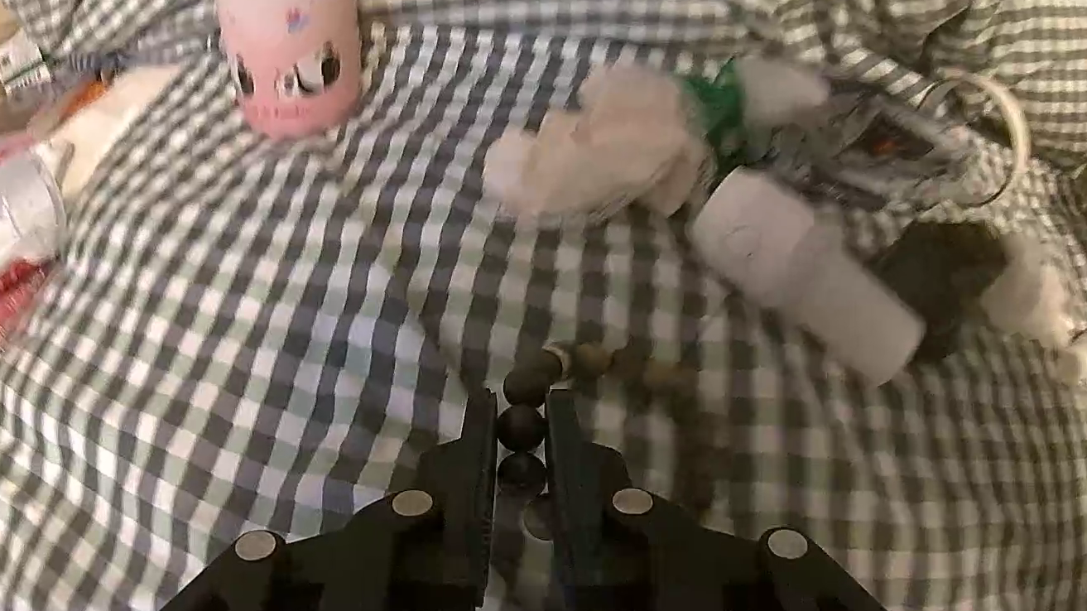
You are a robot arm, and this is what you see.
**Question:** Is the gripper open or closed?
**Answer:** Partly closed, around dark beads

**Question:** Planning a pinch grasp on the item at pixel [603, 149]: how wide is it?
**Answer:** The breadth of the item at pixel [603, 149] is about 5.8 cm.

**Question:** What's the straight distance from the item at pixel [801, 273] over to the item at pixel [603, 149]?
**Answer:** Going straight from the item at pixel [801, 273] to the item at pixel [603, 149] covers 8.8 cm.

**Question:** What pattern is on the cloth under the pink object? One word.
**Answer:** Checkered

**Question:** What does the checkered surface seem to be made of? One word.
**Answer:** Fabric

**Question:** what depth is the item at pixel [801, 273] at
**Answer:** From where the picture was taken, the item at pixel [801, 273] is about 16.0 cm away.

